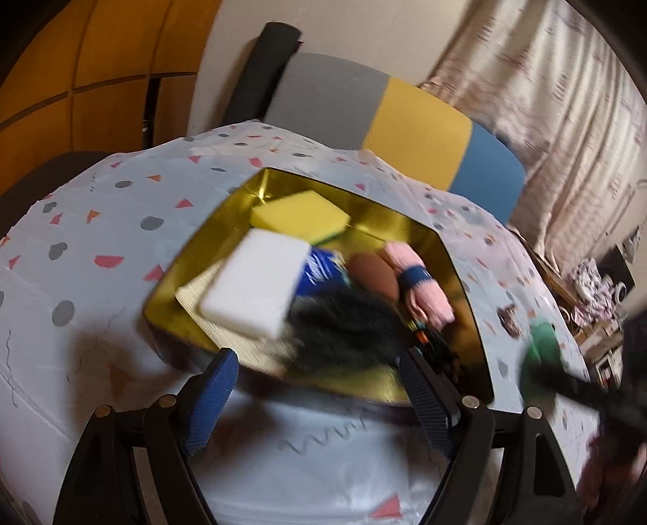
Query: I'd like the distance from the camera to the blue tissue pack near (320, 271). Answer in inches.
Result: It's about 8.8 in away.
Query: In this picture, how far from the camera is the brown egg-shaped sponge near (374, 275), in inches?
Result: Depth: 8.9 in.
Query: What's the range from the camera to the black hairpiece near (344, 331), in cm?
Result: Maybe 18.4 cm.
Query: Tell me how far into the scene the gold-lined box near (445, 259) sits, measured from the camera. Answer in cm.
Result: It's roughly 30.5 cm from the lens.
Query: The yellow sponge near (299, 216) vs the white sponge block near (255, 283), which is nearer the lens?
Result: I'd say the white sponge block.
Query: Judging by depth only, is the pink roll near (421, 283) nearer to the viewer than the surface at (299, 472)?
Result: no
